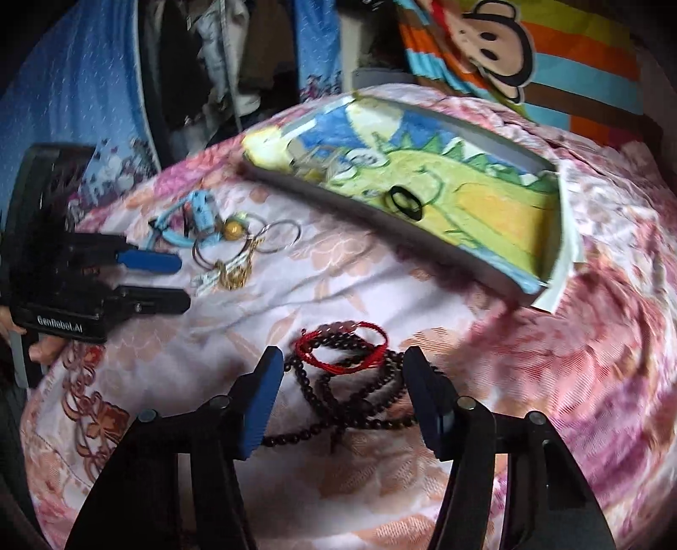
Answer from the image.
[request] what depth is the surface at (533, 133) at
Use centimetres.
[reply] 68.5
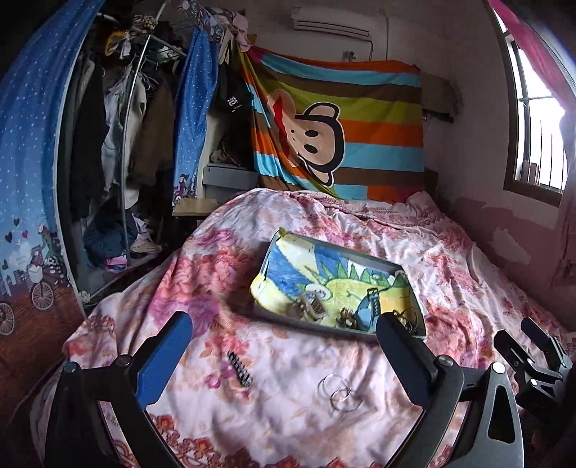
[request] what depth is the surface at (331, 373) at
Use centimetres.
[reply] 29.0
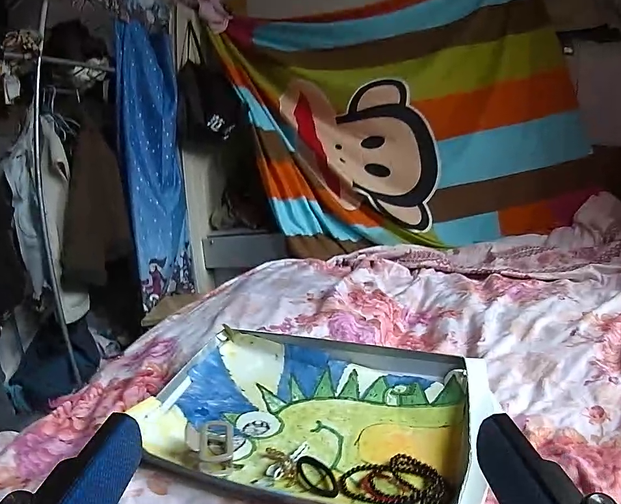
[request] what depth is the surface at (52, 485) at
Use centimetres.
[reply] 6.2
